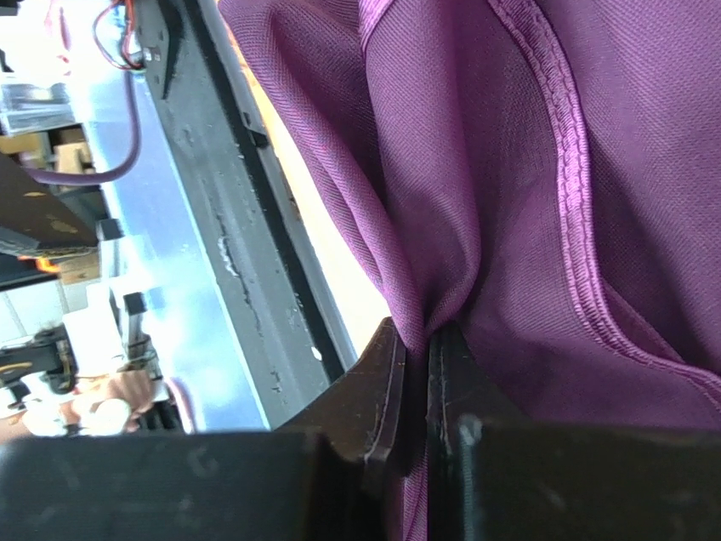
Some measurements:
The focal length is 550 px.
distance from camera to the spot at (587, 330) ... 0.11 m
the spot at (508, 251) distance from lens ... 0.13 m
distance camera to the spot at (619, 151) ... 0.10 m
farther from camera (the spot at (375, 14) vs the spot at (142, 464)) ... the spot at (375, 14)
camera range to the spot at (675, 299) ... 0.10 m
distance from camera to the spot at (691, 505) ... 0.03 m
